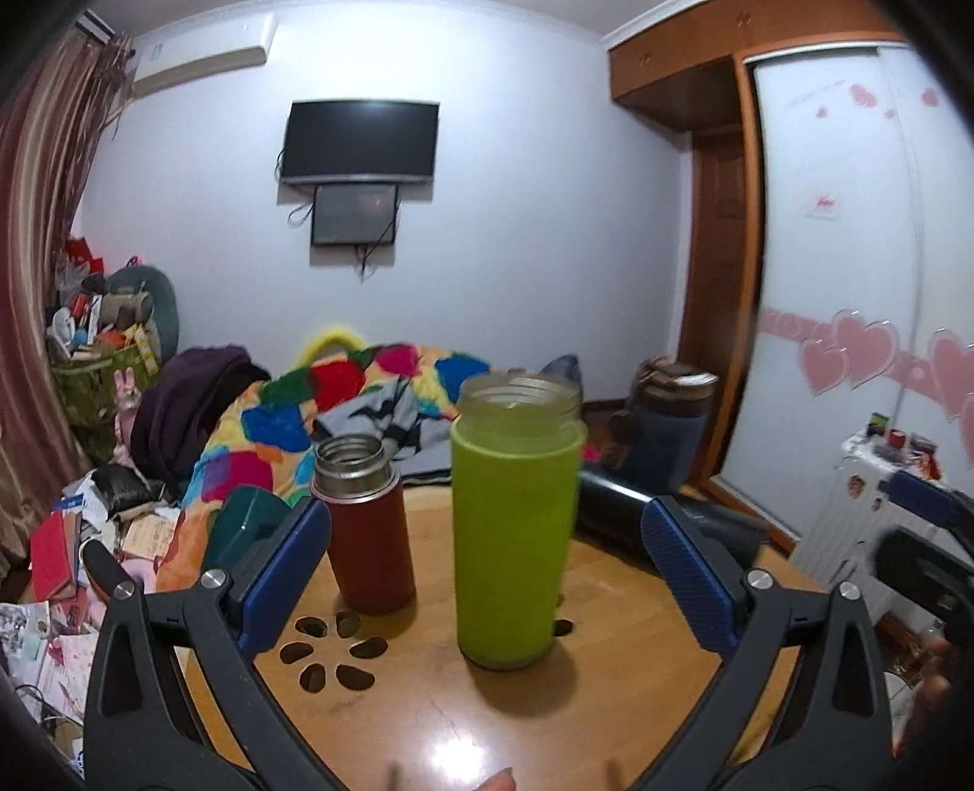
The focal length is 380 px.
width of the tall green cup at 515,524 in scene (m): 0.058
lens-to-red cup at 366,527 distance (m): 0.206
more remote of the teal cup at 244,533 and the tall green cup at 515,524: teal cup
